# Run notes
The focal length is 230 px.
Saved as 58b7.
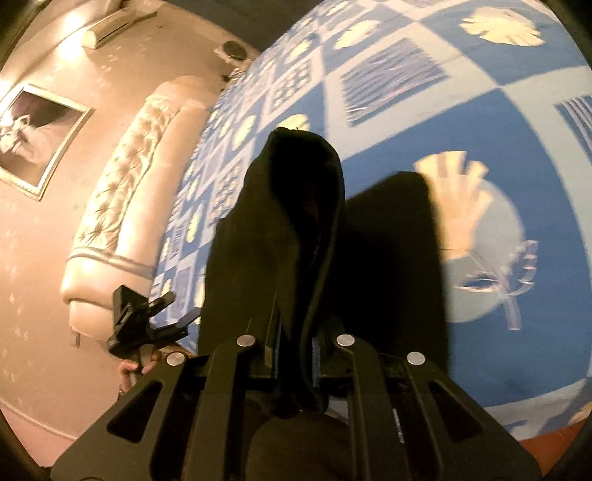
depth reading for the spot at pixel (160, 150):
117.3cm
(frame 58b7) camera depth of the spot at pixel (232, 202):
49.6cm
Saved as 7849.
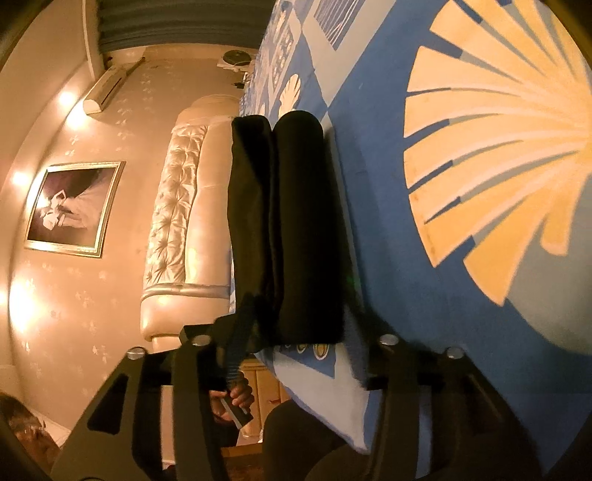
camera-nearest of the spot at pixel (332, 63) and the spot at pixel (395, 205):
The spot at pixel (395, 205)
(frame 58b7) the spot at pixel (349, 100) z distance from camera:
29.7cm
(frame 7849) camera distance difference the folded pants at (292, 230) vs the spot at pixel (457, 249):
5.8cm
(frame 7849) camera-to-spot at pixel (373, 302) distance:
10.9cm
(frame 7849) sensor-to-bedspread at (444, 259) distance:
7.1cm
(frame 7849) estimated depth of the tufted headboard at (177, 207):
127.2cm
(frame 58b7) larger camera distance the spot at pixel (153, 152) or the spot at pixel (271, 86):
The spot at pixel (153, 152)
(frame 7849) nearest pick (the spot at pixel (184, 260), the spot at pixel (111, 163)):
The spot at pixel (184, 260)
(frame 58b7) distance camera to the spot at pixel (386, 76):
25.1cm
